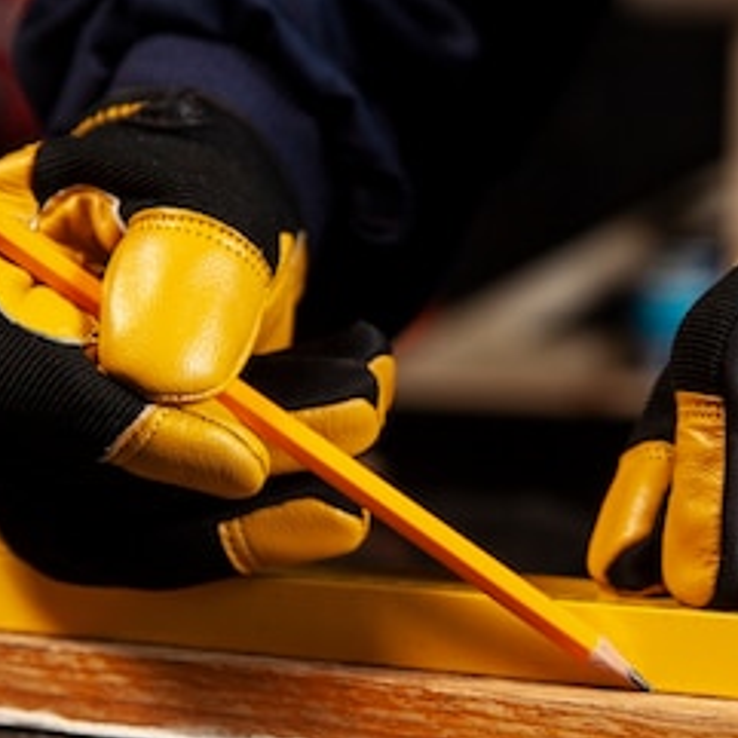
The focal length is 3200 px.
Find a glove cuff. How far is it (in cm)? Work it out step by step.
Location: (176, 163)
Edge pixels: (44, 142), (295, 197)
Span in pixels = sqrt((295 - 44)^2 + (197 - 142)^2) = 257 px
Actual span ≈ 5.6 cm
Distance from the camera = focal length * actual span / span in pixels = 3200 * 5.6 / 257 = 69.7 cm
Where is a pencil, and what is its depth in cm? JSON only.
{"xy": [286, 430], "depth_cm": 65.3}
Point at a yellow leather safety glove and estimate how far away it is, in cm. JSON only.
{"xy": [130, 369], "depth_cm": 64.1}
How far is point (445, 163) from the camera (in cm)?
85.3
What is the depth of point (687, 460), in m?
0.67
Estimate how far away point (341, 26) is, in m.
0.79
